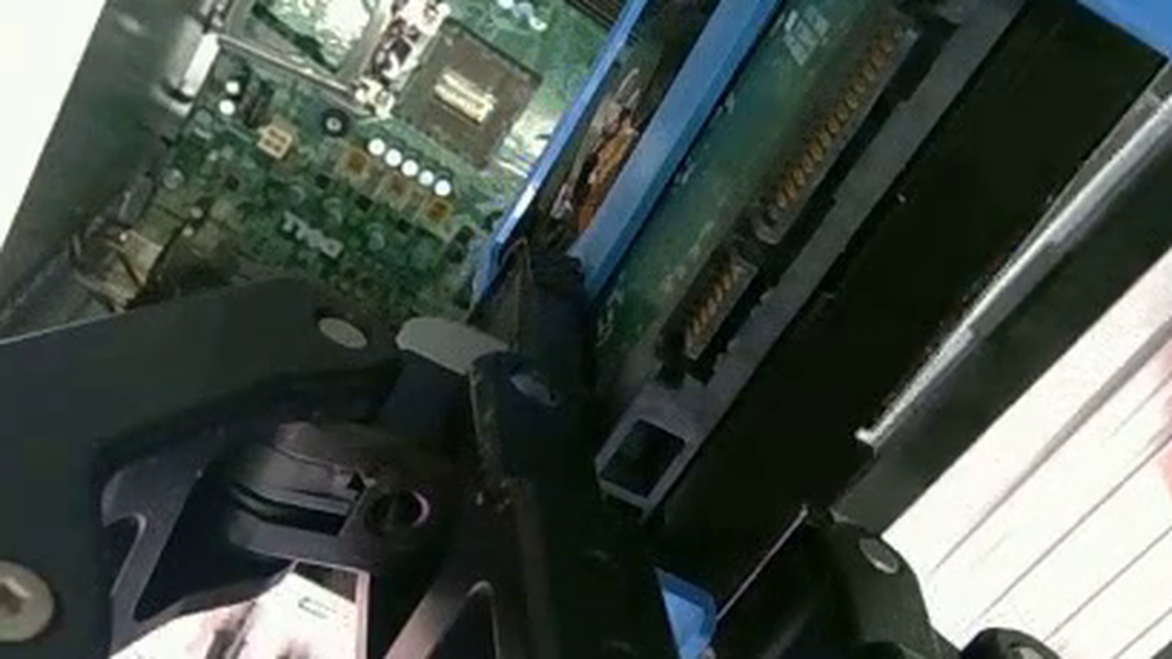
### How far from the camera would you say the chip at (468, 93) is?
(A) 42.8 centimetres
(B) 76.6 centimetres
A

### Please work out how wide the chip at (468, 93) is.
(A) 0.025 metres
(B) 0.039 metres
B

